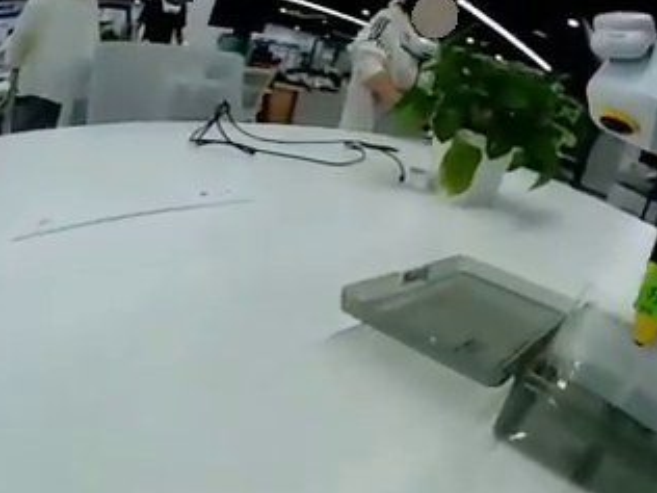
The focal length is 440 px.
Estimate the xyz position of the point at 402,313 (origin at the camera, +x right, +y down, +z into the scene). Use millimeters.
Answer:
(46, 42, 270)

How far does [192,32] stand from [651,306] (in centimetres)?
502.0

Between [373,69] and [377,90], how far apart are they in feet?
0.269

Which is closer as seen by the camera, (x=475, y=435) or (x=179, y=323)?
(x=475, y=435)

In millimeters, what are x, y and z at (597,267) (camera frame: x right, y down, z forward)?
(415, 21, 593)

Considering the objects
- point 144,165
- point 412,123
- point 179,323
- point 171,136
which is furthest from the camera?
point 171,136

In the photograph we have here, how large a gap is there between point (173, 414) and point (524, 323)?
0.784ft

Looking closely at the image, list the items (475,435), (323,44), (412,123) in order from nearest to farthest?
(475,435)
(412,123)
(323,44)

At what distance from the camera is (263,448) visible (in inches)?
7.25

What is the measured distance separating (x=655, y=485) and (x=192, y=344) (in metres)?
0.264

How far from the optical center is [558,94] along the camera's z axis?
684mm

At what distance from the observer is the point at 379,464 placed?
184mm

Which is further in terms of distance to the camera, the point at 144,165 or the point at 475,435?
the point at 144,165

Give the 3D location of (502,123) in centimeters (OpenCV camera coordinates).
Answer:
(27.7, -21.6, 67.9)

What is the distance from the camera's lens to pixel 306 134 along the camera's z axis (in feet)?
3.738

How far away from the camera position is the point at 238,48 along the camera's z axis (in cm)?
360.2

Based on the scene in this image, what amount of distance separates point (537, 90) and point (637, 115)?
53.5cm

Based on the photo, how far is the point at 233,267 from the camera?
351mm

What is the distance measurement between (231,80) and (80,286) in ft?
3.398

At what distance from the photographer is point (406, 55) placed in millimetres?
1562

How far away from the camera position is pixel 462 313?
290 millimetres

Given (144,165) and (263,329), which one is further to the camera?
(144,165)

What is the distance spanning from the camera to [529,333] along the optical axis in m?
0.271
